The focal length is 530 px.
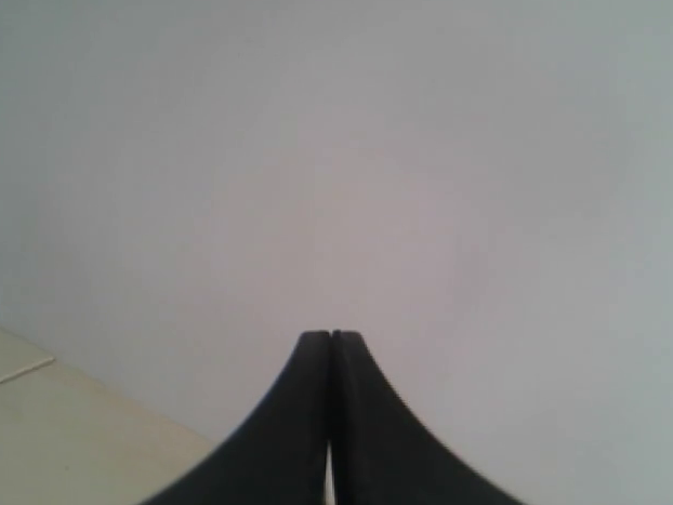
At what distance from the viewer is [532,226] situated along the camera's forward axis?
1.867 feet

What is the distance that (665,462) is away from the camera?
60.2 centimetres

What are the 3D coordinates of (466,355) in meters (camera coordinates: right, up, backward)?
(0.148, -0.116, -0.615)

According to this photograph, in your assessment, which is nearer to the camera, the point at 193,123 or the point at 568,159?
the point at 568,159

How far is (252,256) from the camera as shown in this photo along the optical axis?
2.081ft

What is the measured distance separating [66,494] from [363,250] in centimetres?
37.5

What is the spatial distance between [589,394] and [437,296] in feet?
0.634

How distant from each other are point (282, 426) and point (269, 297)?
1.865 feet

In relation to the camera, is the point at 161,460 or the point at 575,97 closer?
the point at 575,97

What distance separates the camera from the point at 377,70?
22.12 inches

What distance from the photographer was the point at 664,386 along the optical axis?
0.585m

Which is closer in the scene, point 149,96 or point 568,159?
point 568,159

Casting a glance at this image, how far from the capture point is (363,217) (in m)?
0.601

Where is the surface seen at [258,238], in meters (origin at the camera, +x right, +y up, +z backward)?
(-0.093, 0.017, -0.628)

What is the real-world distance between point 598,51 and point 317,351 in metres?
0.533

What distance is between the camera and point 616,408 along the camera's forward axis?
59.8cm

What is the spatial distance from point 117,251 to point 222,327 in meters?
0.162

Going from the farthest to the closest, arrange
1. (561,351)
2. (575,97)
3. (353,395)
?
(561,351) → (575,97) → (353,395)

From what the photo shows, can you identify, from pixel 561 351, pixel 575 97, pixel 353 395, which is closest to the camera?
pixel 353 395

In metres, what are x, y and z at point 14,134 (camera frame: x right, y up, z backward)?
(-0.397, 0.146, -0.654)

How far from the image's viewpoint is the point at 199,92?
0.602 meters

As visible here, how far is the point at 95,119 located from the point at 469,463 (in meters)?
0.598

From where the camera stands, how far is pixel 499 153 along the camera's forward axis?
55.8cm
